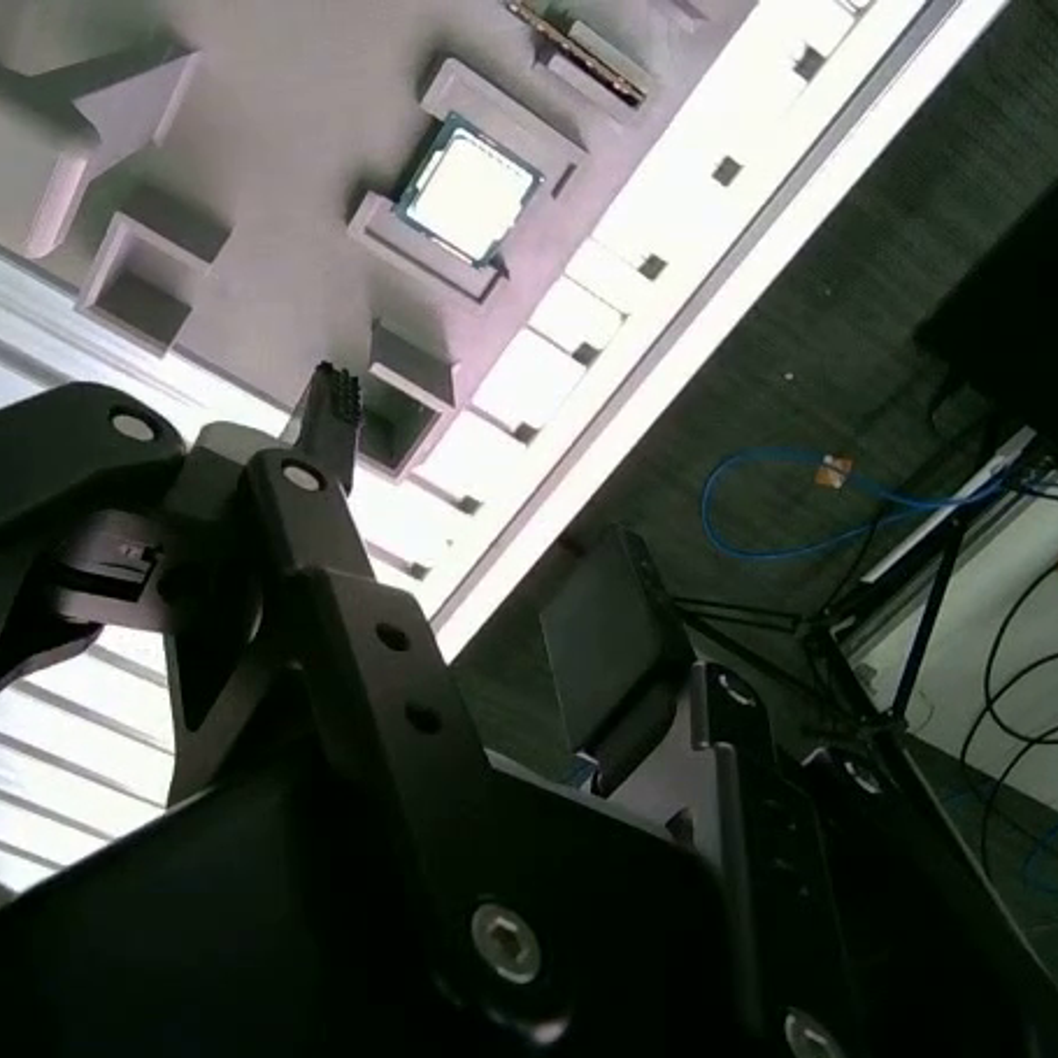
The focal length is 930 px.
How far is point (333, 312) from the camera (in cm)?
34.2
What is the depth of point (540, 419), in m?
0.373
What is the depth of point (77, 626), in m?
0.107
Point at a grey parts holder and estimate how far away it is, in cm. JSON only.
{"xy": [3, 149], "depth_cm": 18.1}
